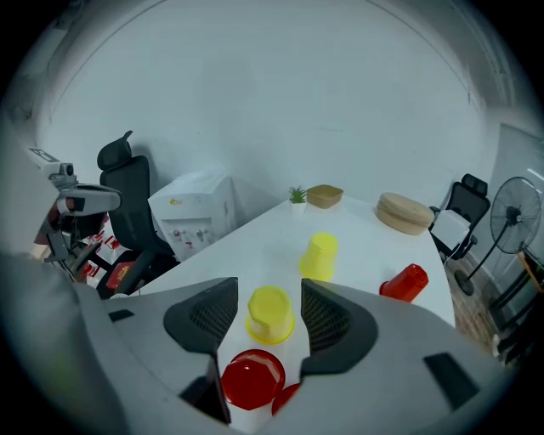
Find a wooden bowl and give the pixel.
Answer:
[325, 197]

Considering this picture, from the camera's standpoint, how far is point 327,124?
1.793 feet

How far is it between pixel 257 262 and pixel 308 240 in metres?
0.148

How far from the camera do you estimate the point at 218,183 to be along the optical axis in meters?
0.495

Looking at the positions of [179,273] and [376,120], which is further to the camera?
[376,120]

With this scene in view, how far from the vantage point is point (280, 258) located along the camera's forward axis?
0.919 feet

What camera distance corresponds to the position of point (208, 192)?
0.421 meters

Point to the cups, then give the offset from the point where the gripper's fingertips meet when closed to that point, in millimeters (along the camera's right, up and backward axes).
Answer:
[270, 313], offset (5, -51, -10)

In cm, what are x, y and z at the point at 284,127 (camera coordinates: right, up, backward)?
(5.9, 43.6, -55.5)

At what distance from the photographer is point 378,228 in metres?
0.362

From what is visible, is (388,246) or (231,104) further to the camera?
(231,104)

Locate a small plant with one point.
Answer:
(296, 195)

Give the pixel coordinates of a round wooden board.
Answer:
(405, 211)

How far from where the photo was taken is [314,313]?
0.273 feet

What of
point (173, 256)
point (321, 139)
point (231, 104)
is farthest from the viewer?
point (173, 256)

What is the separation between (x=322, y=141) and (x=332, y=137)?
0.063m

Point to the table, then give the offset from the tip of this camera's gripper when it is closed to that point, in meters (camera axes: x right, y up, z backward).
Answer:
(263, 246), offset (-0.014, -0.024, -0.205)

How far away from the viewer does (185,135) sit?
536 millimetres

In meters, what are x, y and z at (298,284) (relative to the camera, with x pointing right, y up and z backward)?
(0.051, -0.131, -0.225)

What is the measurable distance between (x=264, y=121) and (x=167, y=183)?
2.251ft

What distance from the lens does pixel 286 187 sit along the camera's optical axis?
2.357 ft

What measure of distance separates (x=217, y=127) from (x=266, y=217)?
525 mm
